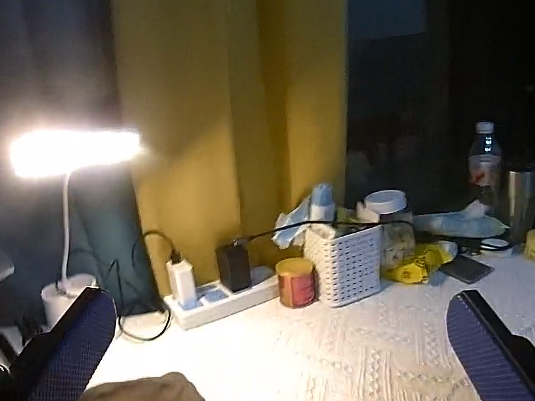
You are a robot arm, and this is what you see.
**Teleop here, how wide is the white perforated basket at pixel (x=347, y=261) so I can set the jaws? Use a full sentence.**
To grasp the white perforated basket at pixel (x=347, y=261), the gripper must open about 0.102 meters.

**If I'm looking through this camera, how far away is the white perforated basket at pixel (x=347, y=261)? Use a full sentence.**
The estimated depth of the white perforated basket at pixel (x=347, y=261) from the camera is 0.557 meters.

